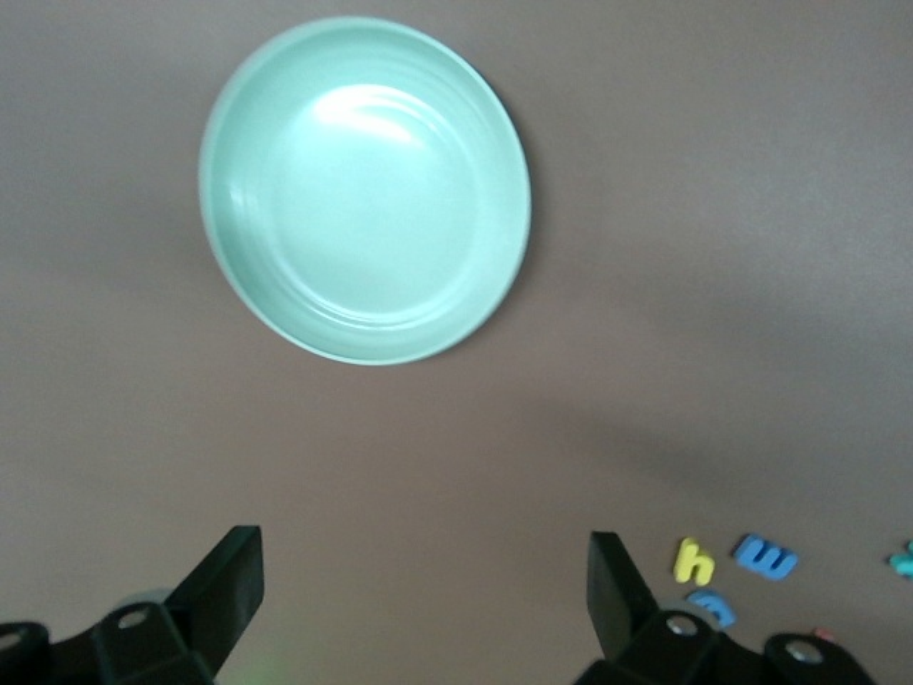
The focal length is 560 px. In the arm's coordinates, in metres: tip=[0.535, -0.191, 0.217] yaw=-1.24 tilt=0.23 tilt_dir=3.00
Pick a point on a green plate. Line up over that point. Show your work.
Green plate: pixel (367, 190)
Spot straight below the gripper: (480, 345)
Error right in the picture ≈ -0.070 m
Error up in the picture ≈ 0.102 m
Picture right, in the arm's axes = (cos(yaw), sin(yaw)) = (cos(-1.24), sin(-1.24)) = (0.325, -0.946)
Picture up, in the arm's axes = (-sin(yaw), cos(yaw)) = (0.946, 0.325)
Move = error right × picture right + error up × picture up = -0.070 × (0.325, -0.946) + 0.102 × (0.946, 0.325) = (0.074, 0.099) m
Target = tip + move = (0.535, -0.191) + (0.074, 0.099) = (0.609, -0.092) m
Length of the move = √(0.074² + 0.099²) = 0.124 m
Lined up to begin with (within 0.02 m)? 0.124 ≥ 0.02, so no
